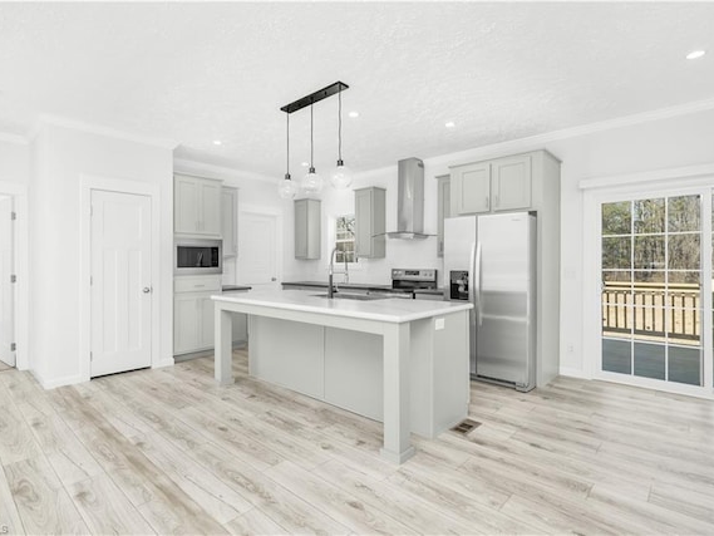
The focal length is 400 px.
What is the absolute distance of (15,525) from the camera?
72.3 inches

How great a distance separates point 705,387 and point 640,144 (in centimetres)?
230

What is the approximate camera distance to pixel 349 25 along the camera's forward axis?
236 centimetres

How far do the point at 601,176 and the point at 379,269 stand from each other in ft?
10.1

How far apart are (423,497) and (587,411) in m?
1.98

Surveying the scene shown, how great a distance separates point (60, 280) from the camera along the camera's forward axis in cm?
392

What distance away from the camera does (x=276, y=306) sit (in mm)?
3169

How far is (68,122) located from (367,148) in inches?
124

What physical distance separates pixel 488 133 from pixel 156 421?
4167 mm

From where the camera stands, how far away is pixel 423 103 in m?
3.53

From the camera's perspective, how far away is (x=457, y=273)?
4251 mm

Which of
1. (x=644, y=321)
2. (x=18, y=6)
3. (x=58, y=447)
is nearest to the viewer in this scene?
(x=18, y=6)

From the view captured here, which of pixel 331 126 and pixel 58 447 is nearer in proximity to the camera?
pixel 58 447

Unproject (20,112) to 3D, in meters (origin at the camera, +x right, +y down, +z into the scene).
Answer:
(-3.13, -1.45, 3.69)

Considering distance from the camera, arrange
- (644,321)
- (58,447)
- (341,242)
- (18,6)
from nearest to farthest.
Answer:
(18,6) < (58,447) < (644,321) < (341,242)

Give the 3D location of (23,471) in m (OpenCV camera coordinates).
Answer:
(-1.95, 1.19, 2.31)

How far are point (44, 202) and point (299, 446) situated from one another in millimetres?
3478

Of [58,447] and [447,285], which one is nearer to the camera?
[58,447]

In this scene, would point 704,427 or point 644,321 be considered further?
point 644,321

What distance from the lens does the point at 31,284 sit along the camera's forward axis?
4.29 m

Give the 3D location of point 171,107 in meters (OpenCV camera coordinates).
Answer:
(-1.69, -1.47, 3.62)

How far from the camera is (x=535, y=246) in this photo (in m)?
4.01

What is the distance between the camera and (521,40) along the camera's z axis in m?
2.53
